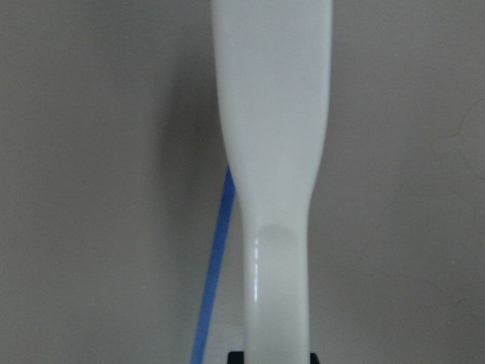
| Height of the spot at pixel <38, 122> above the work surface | 0.000 meters |
